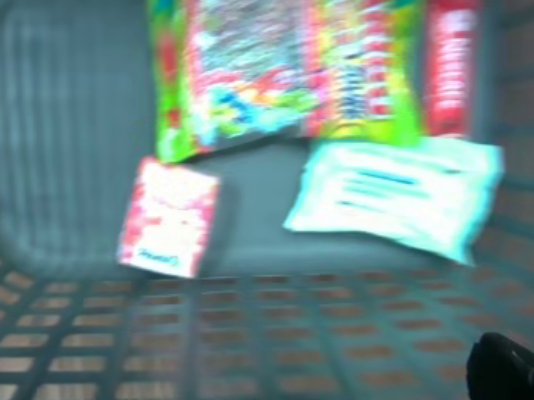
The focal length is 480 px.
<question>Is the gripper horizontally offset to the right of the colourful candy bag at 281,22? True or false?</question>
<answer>False.</answer>
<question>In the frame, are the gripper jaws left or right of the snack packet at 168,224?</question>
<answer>Right.</answer>
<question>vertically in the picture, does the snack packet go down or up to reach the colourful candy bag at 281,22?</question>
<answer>Up.</answer>
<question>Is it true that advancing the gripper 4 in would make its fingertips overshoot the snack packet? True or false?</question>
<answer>False.</answer>
